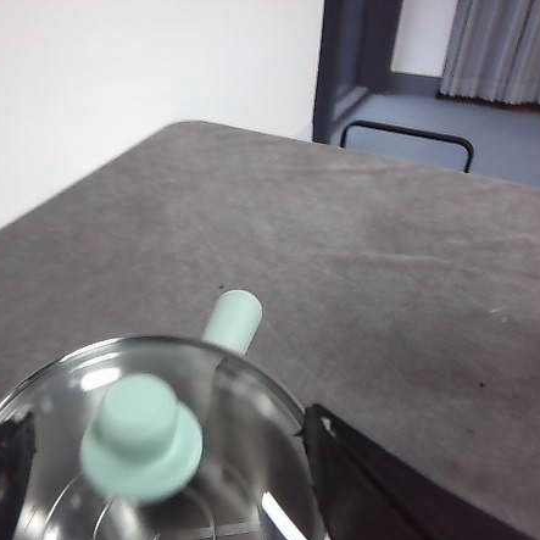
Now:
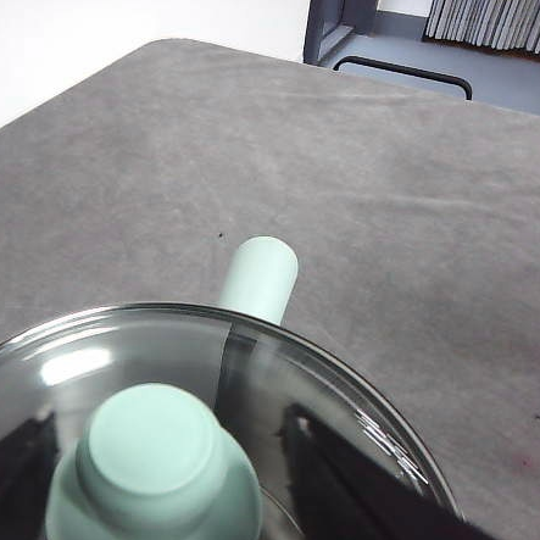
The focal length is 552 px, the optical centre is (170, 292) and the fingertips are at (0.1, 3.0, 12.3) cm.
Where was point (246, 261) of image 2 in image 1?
[222, 308]
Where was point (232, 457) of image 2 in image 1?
[181, 416]
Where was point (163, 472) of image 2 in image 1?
[140, 418]
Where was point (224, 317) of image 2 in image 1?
[199, 346]
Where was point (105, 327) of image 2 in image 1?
[121, 353]
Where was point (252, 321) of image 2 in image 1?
[218, 348]
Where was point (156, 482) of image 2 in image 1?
[135, 423]
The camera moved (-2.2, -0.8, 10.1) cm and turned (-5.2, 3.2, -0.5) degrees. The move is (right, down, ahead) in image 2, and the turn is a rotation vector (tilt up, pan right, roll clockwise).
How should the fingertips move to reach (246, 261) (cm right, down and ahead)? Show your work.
Match in image 1: (222, 308)
Lens distortion: small
With the camera's turn undone = (222, 308) rotated by (5.2, -3.2, 0.5) degrees = (191, 258)
Disparity in x = 191 − 246 = -55 px
Pixels from centre = 191 − 170 = 21 px
Depth = (focal length × move right − pixels from centre × move ahead) / disparity = (552 × (-2.2) − 21 × 10.1) / (-55) = (-1214.4 − 212.1) / (-55) = -1426.5 / (-55) = 25.9 cm
Right of the camera = (x − centre x) × depth / focal length = (246 − 170) × 25.9 / 552 = 3.6 cm
Down from the camera = (y − centre y) × depth / focal length = (261 − 292) × 25.9 / 552 = -1.5 cm
Offset = (right, down, depth) − fingertips = (3.6, -1.5, 25.9) − (0.1, 3.0, 12.3) = (3.5, -4.5, 13.6) cm
Between the fingers? no
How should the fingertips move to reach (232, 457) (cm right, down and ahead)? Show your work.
Match in image 1: (181, 416)
Lens distortion: small
With the camera's turn undone = (181, 416) rotated by (5.2, -3.2, 0.5) degrees = (149, 364)
Disparity in y = 364 − 457 = -93 px
Pixels from centre = 364 − 292 = 72 px
Depth = (focal length × move down − pixels from centre × move ahead) / disparity = (552 × (-0.8) − 72 × 10.1) / (-93) = (-441.6 − 727.2) / (-93) = -1168.8 / (-93) = 12.6 cm
Right of the camera = (x − centre x) × depth / focal length = (232 − 170) × 12.6 / 552 = 1.4 cm
Down from the camera = (y − centre y) × depth / focal length = (457 − 292) × 12.6 / 552 = 3.8 cm
Offset = (right, down, depth) − fingertips = (1.4, 3.8, 12.6) − (0.1, 3.0, 12.3) = (1.3, 0.8, 0.3) cm
Between the fingers? yes
